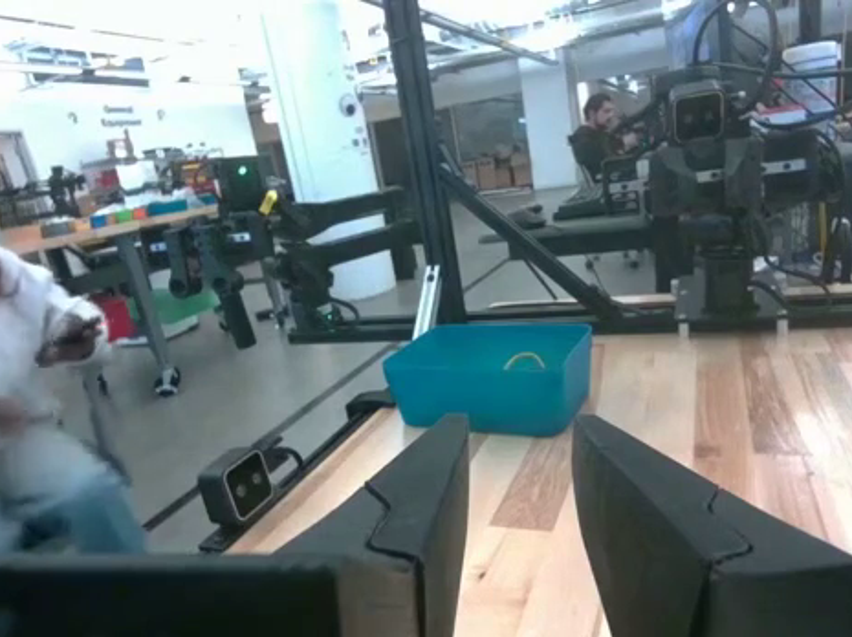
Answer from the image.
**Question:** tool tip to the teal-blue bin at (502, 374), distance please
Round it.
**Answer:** 16 in, roughly.

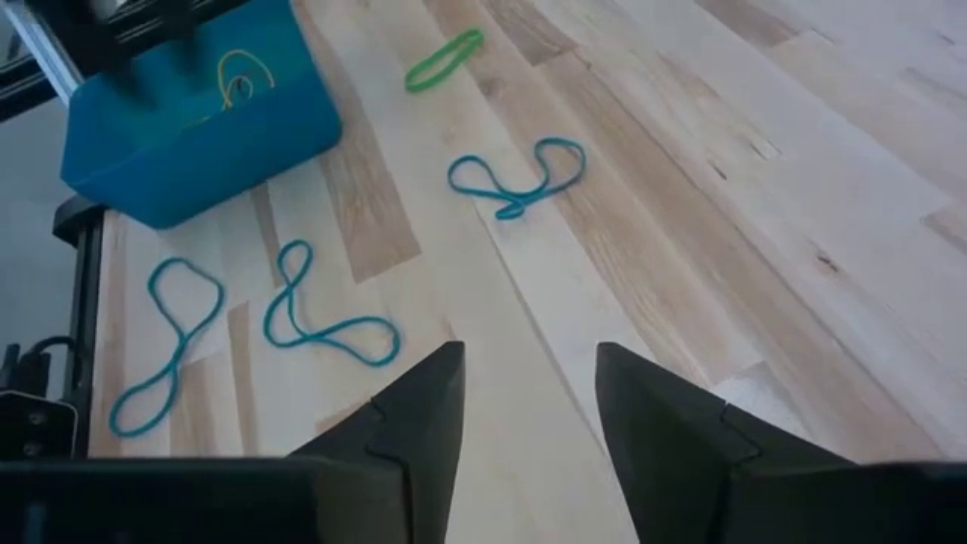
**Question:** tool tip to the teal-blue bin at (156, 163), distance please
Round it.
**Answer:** 13 in, roughly.

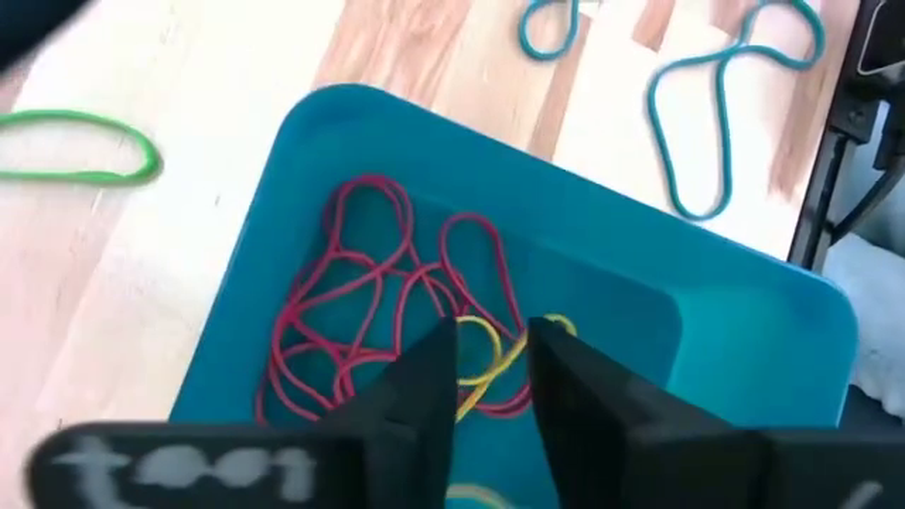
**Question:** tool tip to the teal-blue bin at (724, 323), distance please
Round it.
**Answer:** 5 in, roughly.

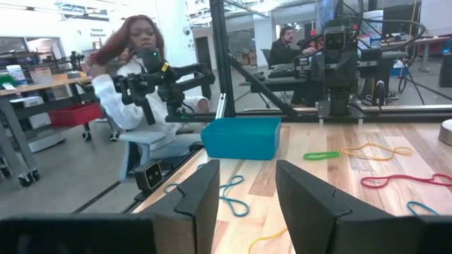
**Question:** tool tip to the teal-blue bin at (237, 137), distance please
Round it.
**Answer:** 16 in, roughly.

